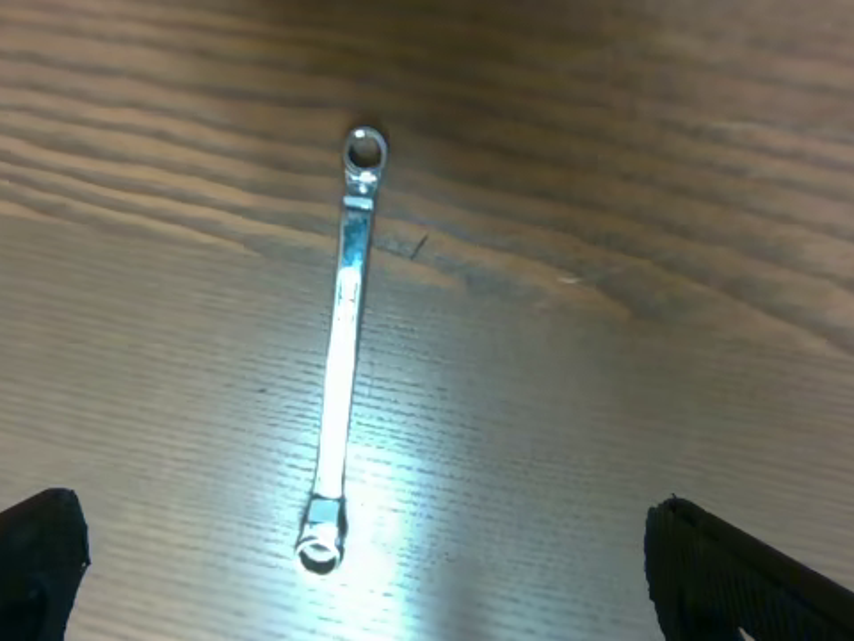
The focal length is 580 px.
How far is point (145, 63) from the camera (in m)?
0.202
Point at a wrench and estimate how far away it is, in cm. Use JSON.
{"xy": [344, 339], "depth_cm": 21.2}
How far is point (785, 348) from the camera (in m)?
0.204
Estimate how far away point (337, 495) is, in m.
0.225
